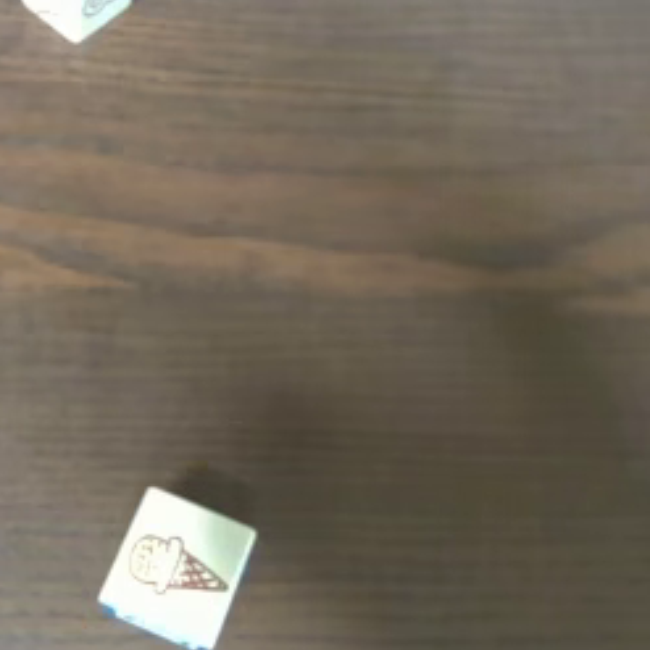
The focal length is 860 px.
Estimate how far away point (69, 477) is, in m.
0.244
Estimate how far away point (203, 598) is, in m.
0.205
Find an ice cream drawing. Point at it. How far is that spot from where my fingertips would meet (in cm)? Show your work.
Where the fingertips would meet: pixel (240, 612), depth ≈ 9.5 cm
Ice cream drawing: pixel (164, 567), depth ≈ 20.7 cm
Ahead = object depth − fingertip depth = 20.7 − 9.5 = 11.2 cm
Right of the fingertips ≈ -1.9 cm
Down from the fingertips ≈ 3.0 cm
Distance = √(ahead² + right² + down²) = √(11.2² + (-1.9)² + 3.0²) = 11.7 cm
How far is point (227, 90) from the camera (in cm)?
30.8
